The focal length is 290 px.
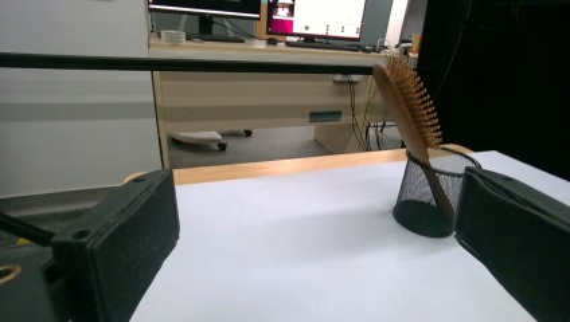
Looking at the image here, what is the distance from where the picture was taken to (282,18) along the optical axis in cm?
170.9

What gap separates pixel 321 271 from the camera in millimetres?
313

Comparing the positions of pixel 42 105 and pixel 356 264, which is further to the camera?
pixel 42 105

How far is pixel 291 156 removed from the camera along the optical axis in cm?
202.6

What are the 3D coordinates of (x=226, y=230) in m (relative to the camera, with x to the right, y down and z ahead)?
(-0.074, 0.086, 0.363)

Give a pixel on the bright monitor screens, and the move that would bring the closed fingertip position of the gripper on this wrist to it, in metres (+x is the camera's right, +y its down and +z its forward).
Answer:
(316, 18), offset (0.176, -0.874, 1.645)

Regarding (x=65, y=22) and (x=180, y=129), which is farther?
(x=180, y=129)

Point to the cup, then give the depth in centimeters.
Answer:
[432, 195], 35.8 centimeters

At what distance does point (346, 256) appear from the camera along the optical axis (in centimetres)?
33.6

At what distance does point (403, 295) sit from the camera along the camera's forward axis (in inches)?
11.52

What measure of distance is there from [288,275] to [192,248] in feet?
0.37

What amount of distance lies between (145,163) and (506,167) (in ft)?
4.65

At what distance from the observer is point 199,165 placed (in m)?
1.80

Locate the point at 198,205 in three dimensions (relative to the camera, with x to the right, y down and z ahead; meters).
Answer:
(-0.121, 0.062, 0.403)

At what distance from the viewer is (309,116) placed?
1684 millimetres

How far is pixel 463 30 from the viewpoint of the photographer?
1340 mm

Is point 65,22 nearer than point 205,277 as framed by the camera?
No

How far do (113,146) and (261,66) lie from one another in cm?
79.4

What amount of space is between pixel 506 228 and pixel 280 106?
1553mm
